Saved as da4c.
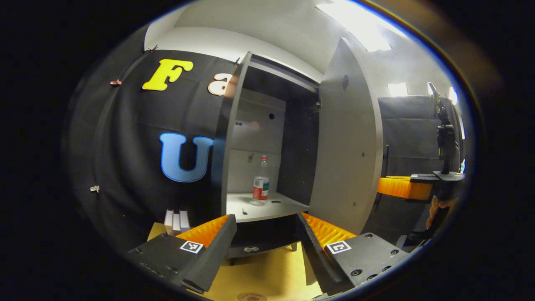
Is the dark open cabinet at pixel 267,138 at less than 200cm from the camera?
Yes
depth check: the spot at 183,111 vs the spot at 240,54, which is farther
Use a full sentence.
Between the spot at 183,111 and the spot at 240,54, the one lying at greater depth is the spot at 240,54.
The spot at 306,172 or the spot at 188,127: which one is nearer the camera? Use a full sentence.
Measured from the camera, the closer of the spot at 306,172 and the spot at 188,127 is the spot at 306,172.
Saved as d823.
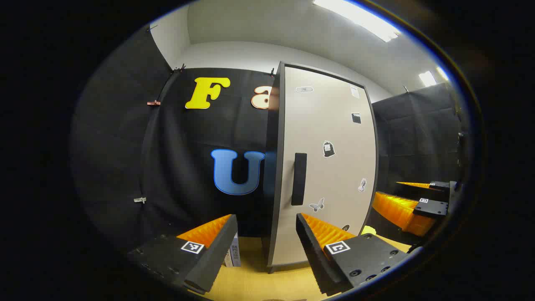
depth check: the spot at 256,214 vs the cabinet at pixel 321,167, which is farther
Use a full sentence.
Of the spot at 256,214 and the cabinet at pixel 321,167, the more remote from the camera is the spot at 256,214.
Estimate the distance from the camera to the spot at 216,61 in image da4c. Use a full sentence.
The spot at 216,61 in image da4c appears at a camera distance of 76.6cm.
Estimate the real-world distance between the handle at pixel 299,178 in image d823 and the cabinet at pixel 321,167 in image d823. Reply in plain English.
Straight-line distance, the handle at pixel 299,178 in image d823 to the cabinet at pixel 321,167 in image d823: 8.6cm.
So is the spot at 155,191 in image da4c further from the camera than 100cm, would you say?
No
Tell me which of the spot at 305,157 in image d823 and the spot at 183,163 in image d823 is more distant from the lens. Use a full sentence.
Ranking the spot at 305,157 in image d823 and the spot at 183,163 in image d823 by depth, the farther comes out as the spot at 183,163 in image d823.
